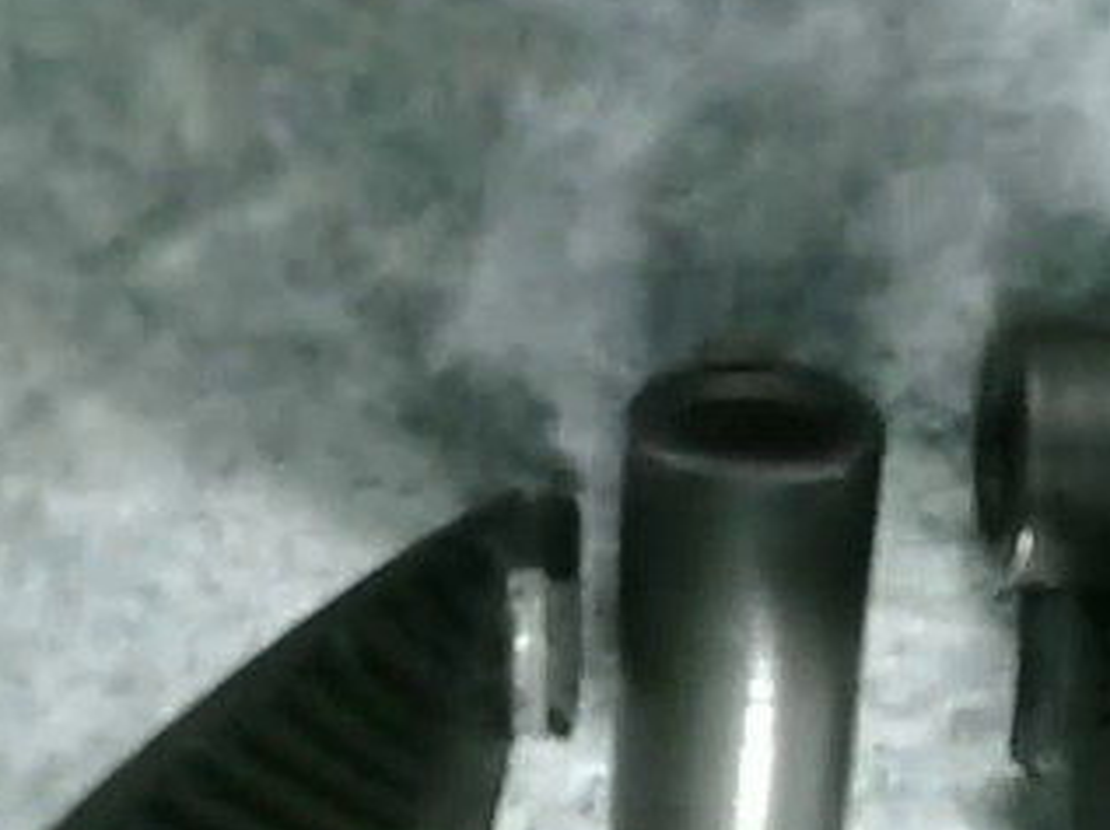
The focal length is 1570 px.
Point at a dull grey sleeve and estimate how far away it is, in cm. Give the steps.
Position in the image: (744, 621)
Endpoints: (616, 620), (864, 639)
Size in the image = sqrt((864 - 616)^2 + (639 - 620)^2) = 249 px
Physical size: about 1.8 cm
Depth = focal length * physical size / size in the image = 1570 * 1.8 / 249 = 11.3 cm
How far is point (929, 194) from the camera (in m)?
0.116
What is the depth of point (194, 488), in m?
0.121
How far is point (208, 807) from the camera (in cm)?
8.7
